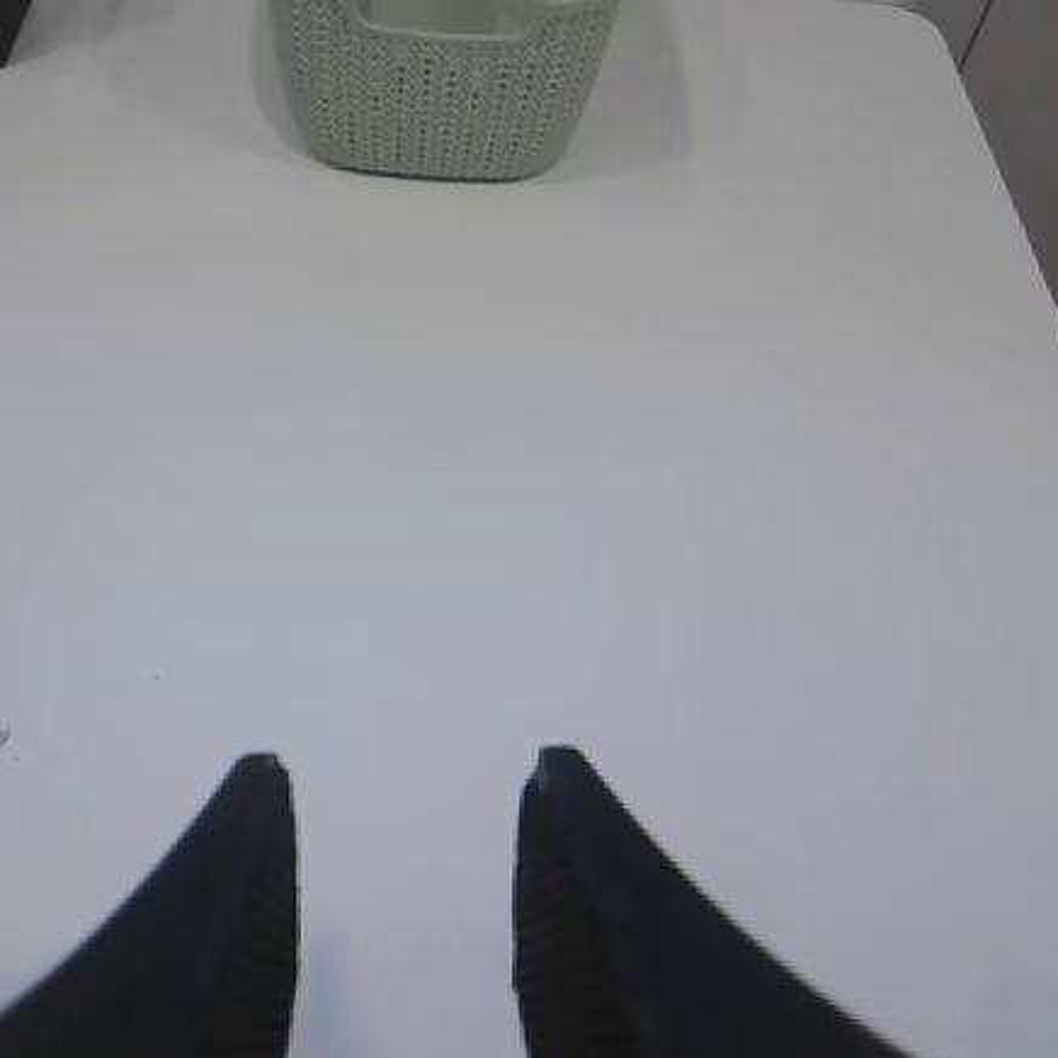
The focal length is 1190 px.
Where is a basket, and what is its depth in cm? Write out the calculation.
Pixel: (445, 86)
Edges: (285, 90), (593, 90)
Size in the image = 593 − 285 = 308 px
Real size ≈ 13.3 cm
Distance = focal length × real size / size in the image = 1190 × 13.3 / 308 = 51.4 cm
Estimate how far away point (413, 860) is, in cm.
34.2
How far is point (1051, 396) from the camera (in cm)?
47.9
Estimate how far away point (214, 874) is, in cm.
9.1
